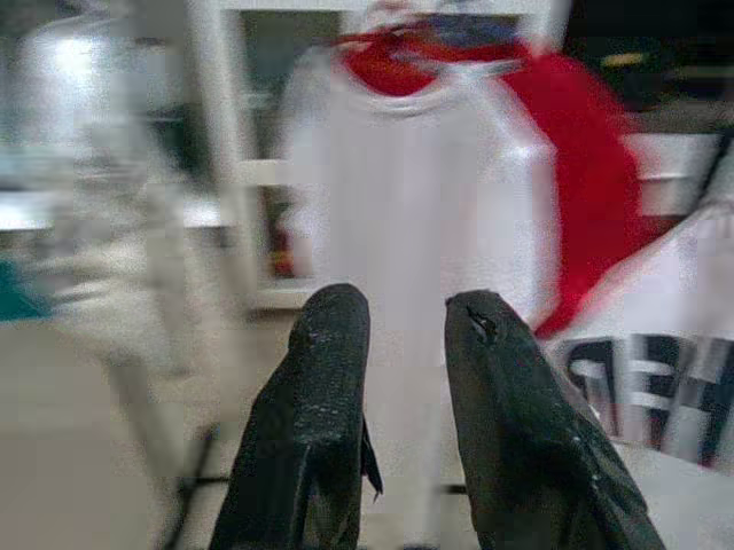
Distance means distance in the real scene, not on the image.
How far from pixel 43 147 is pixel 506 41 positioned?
0.344m

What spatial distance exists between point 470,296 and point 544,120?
1.007ft

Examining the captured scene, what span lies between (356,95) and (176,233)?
0.213 m

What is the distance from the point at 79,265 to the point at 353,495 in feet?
1.268

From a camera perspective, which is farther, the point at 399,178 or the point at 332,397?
the point at 399,178

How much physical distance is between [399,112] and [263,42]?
2.060ft

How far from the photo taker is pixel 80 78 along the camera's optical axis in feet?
1.006

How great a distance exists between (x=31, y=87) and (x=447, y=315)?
343 mm

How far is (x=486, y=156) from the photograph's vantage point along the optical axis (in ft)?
1.179

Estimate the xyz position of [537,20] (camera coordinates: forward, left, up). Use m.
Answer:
(0.876, -0.325, 0.493)

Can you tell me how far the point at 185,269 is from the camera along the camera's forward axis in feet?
1.349

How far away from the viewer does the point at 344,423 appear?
0.199 feet

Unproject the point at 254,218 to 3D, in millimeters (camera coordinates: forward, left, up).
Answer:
(1052, 258, 134)

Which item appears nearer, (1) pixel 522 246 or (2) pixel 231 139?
(1) pixel 522 246

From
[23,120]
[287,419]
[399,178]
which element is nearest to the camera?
[287,419]

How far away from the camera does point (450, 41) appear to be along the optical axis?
1.243ft

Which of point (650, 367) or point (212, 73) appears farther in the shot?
point (212, 73)

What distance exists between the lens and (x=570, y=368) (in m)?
0.426

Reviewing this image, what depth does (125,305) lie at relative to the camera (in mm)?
404

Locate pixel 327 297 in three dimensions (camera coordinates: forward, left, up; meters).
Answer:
(0.085, 0.007, -0.004)

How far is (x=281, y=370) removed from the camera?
0.233ft

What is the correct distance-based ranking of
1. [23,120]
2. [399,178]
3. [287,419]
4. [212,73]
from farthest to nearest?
1. [212,73]
2. [399,178]
3. [23,120]
4. [287,419]

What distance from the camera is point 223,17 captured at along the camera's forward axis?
852 millimetres
